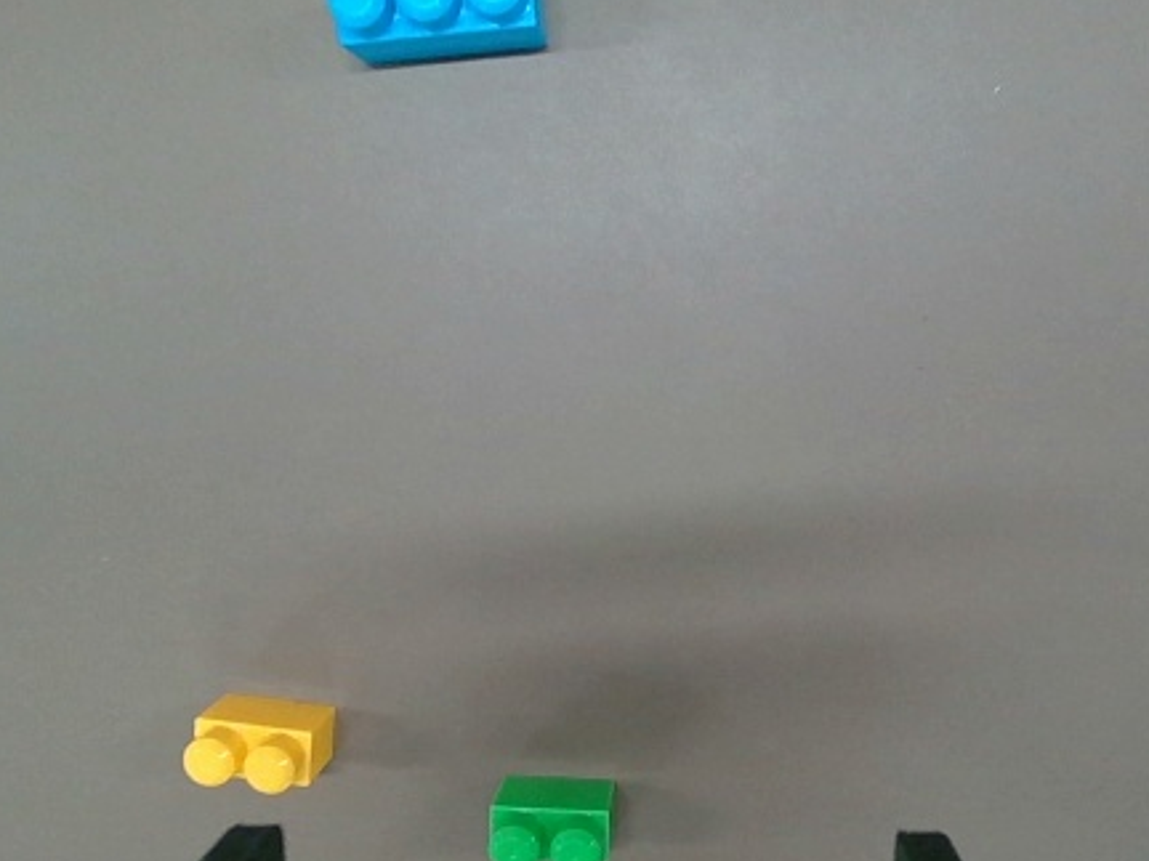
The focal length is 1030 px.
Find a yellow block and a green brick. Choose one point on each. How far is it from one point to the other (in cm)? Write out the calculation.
Yellow block: at (264, 742), depth ≈ 53.3 cm
Green brick: at (549, 817), depth ≈ 54.0 cm
Gap across the image ≈ 15.3 cm
Depth gap = 54.0 − 53.3 = 0.7 cm
Distance = √(gap across the image² + depth gap²) = √(15.3² + 0.7²) = 15.3 cm
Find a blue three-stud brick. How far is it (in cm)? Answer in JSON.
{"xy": [429, 11], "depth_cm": 46.9}
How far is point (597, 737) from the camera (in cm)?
57.3
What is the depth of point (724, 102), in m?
0.519
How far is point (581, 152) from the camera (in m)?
0.525
